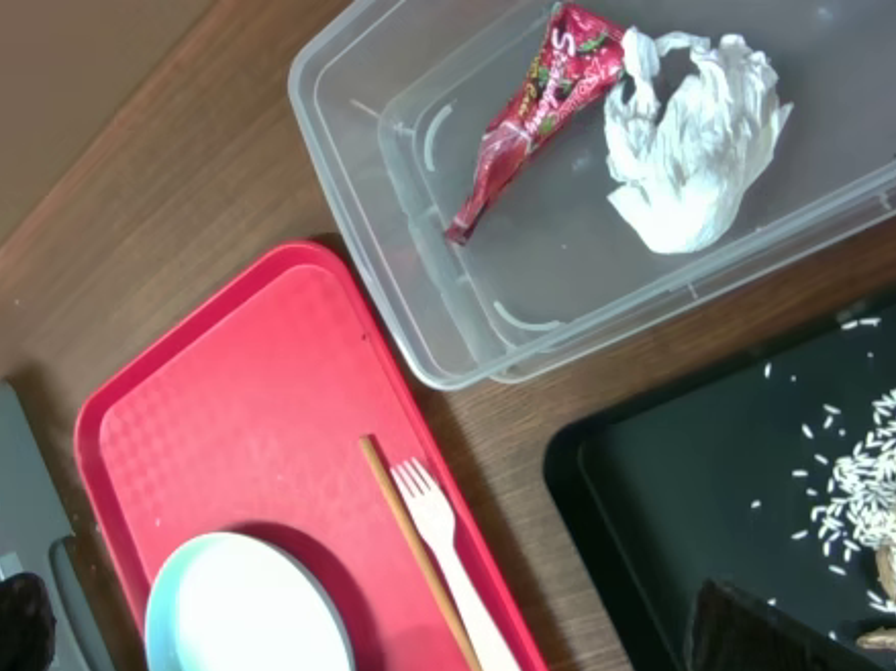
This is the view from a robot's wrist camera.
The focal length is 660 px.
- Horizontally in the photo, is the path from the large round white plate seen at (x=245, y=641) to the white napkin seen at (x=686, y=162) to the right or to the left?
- Right
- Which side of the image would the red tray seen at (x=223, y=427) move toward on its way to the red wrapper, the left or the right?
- Right
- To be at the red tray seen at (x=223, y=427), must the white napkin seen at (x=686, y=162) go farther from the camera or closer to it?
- Farther
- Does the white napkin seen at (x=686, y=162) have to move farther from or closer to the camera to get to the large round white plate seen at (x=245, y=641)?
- Farther
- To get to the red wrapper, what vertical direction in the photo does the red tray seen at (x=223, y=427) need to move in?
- Up
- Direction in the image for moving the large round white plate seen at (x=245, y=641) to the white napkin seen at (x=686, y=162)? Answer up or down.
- Up
